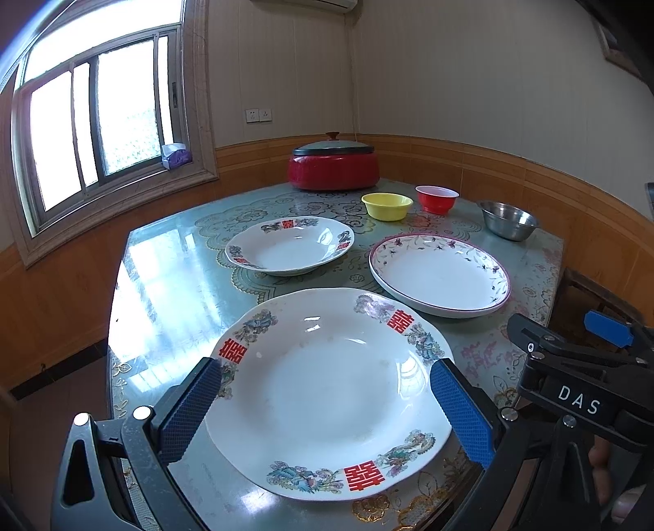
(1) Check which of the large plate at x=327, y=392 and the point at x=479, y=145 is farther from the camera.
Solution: point at x=479, y=145
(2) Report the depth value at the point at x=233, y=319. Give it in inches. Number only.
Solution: 11.4
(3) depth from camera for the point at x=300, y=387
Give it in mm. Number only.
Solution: 198
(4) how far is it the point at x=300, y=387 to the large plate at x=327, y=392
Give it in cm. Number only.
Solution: 2.3
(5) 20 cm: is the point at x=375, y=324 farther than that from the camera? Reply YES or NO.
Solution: YES.
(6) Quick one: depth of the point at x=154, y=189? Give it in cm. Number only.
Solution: 107.0
